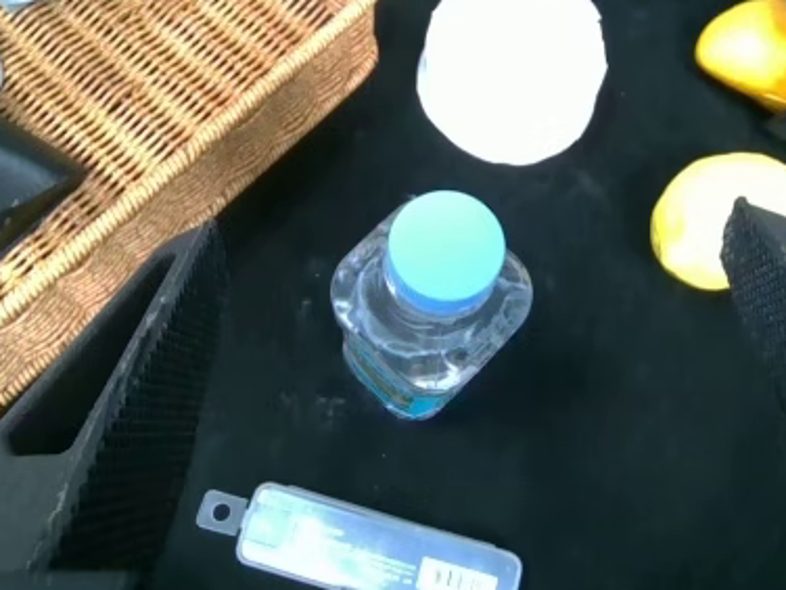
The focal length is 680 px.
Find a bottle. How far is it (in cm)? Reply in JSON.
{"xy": [429, 283], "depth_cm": 17.6}
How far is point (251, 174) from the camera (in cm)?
34.4
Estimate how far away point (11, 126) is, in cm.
28.8
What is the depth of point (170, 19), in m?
0.364
